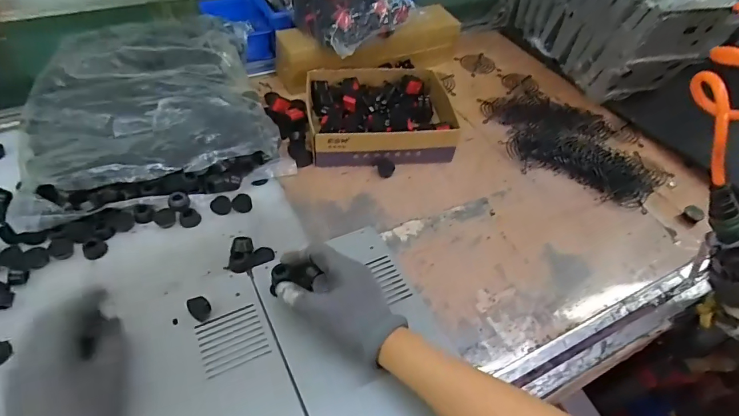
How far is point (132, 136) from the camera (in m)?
0.564
